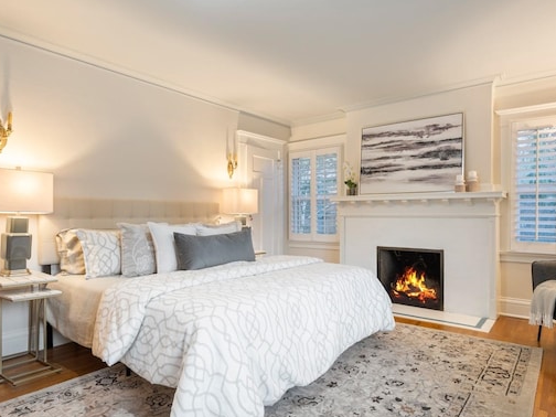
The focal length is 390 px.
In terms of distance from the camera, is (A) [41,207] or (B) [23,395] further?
(A) [41,207]

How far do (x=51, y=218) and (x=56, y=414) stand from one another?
5.36 feet

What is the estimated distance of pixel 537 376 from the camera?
263 centimetres

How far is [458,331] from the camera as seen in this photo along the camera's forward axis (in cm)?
365

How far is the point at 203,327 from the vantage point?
1.77 m

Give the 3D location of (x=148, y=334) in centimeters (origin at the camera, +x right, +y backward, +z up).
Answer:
(-69, -201, -67)

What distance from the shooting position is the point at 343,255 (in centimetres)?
506

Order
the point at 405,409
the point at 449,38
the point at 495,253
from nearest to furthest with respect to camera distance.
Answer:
the point at 405,409 → the point at 449,38 → the point at 495,253

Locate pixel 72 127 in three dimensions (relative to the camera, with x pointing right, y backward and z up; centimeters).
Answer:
(-179, -327, 70)

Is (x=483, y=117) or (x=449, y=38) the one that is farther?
(x=483, y=117)

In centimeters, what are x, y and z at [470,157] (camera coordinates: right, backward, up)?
(206, -430, 55)

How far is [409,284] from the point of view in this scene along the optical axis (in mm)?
4707

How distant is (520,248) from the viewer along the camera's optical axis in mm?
4181

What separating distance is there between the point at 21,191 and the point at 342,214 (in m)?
3.61

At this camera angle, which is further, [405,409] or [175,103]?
[175,103]

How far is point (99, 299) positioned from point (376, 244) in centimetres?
335

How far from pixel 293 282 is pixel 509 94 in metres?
3.39

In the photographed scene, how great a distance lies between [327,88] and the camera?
4368 millimetres

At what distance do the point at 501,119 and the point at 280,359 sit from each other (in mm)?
3694

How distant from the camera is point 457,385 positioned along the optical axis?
8.12ft

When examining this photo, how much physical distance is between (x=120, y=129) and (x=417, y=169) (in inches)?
128

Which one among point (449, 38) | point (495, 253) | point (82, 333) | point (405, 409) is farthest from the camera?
point (495, 253)

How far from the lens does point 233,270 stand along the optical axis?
9.04ft
